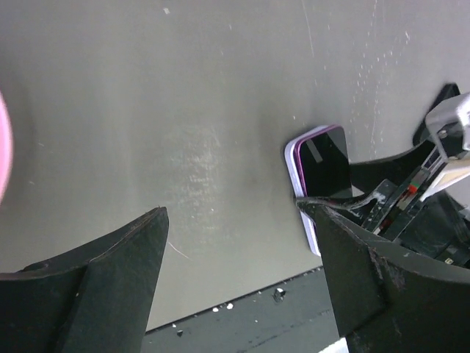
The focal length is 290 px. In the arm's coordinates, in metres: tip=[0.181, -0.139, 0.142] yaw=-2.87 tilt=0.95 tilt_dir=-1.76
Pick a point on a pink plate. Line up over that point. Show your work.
Pink plate: pixel (5, 126)
Going straight down, the gripper lands at: (168, 191)
Offset right in the picture ~ -0.111 m
Offset up in the picture ~ 0.050 m
Picture right, in the arm's axes = (cos(yaw), sin(yaw)) = (cos(-2.87), sin(-2.87)) = (-0.963, -0.268)
Picture up, in the arm's axes = (-sin(yaw), cos(yaw)) = (0.268, -0.963)
Move = offset right * picture right + offset up * picture up = -0.111 * (-0.963, -0.268) + 0.050 * (0.268, -0.963) = (0.120, -0.018) m
Target = tip + move = (0.181, -0.139) + (0.120, -0.018) = (0.301, -0.157) m
Length of the move = sqrt(0.120**2 + (-0.018)**2) = 0.121 m
Lined up before the move (within 0.02 m)? 0.121 >= 0.02, so no
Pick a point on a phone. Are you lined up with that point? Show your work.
Phone: pixel (312, 154)
Going straight down, the gripper lands at: (168, 191)
Offset right in the picture ~ 0.155 m
Offset up in the picture ~ 0.034 m
Picture right, in the arm's axes = (cos(yaw), sin(yaw)) = (cos(-2.87), sin(-2.87)) = (-0.963, -0.268)
Picture up, in the arm's axes = (-sin(yaw), cos(yaw)) = (0.268, -0.963)
Move = offset right * picture right + offset up * picture up = 0.155 * (-0.963, -0.268) + 0.034 * (0.268, -0.963) = (-0.140, -0.074) m
Target = tip + move = (0.181, -0.139) + (-0.140, -0.074) = (0.041, -0.213) m
Length of the move = sqrt((-0.140)**2 + (-0.074)**2) = 0.158 m
Lined up (within 0.02 m)? 0.158 >= 0.02, so no
